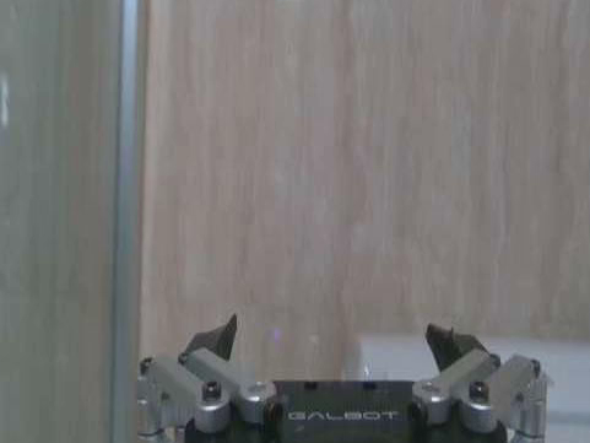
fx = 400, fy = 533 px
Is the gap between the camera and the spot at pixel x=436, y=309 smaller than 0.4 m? No.
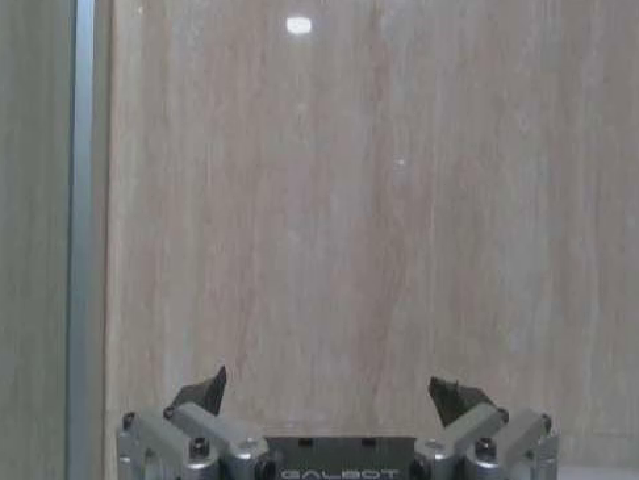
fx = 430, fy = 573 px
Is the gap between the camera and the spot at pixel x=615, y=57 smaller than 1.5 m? Yes.
